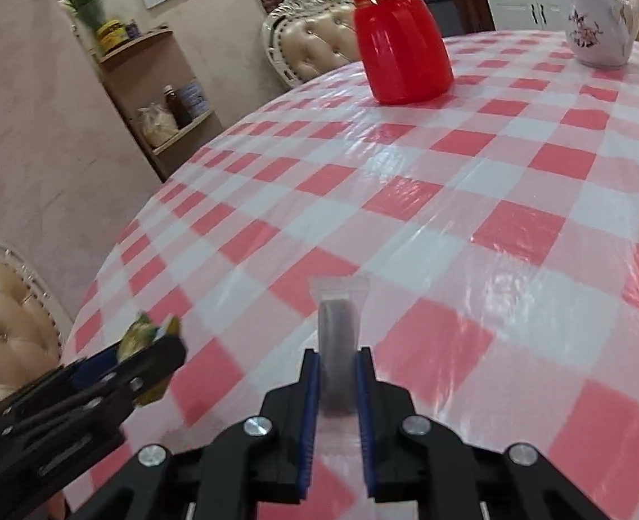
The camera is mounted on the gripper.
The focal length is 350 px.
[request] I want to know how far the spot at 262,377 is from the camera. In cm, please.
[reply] roughly 21.1 centimetres
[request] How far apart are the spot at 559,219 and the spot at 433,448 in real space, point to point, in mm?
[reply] roughly 212 millimetres
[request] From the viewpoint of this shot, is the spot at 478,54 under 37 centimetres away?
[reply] no
